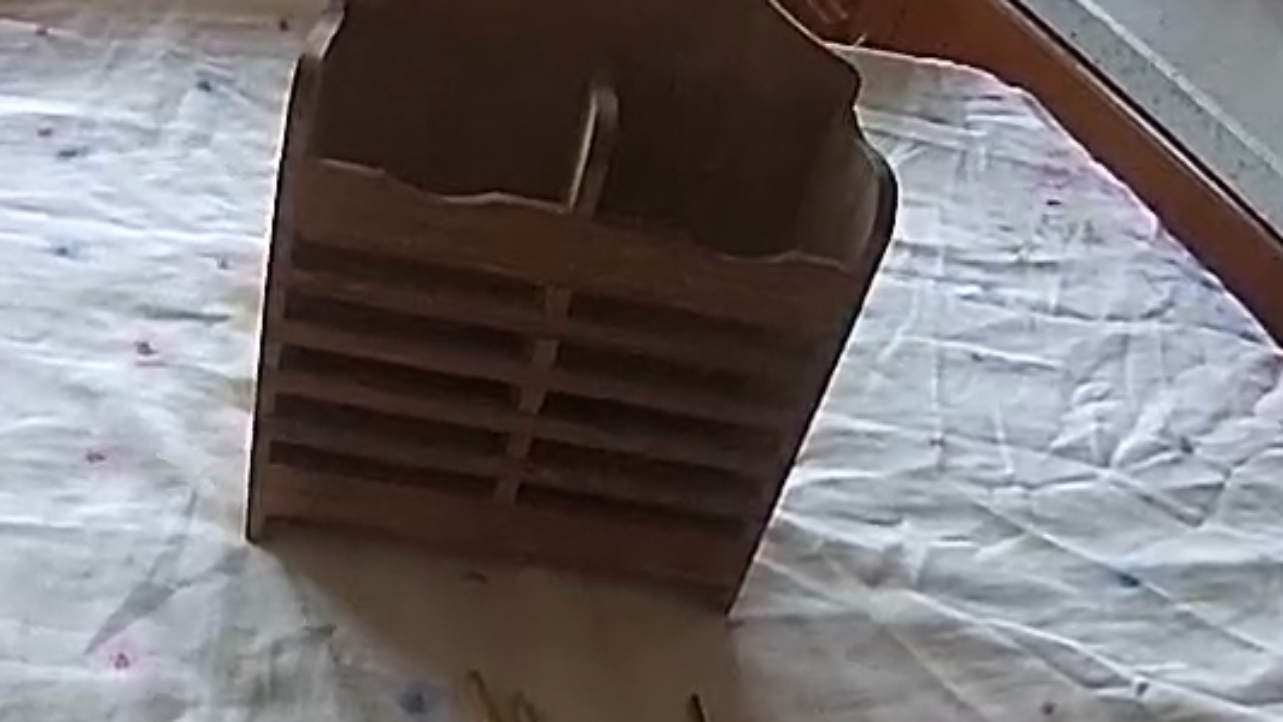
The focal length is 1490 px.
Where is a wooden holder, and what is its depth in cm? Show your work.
Location: (564, 328)
Edge pixels: (277, 170), (878, 264)
Span in the image = sqrt((878 - 277)**2 + (264 - 170)**2) = 608 px
Real span ~ 14.5 cm
Depth = focal length * real span / span in the image = 1490 * 14.5 / 608 = 35.5 cm
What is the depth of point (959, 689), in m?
0.429
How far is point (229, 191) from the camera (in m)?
0.519
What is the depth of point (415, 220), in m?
0.342
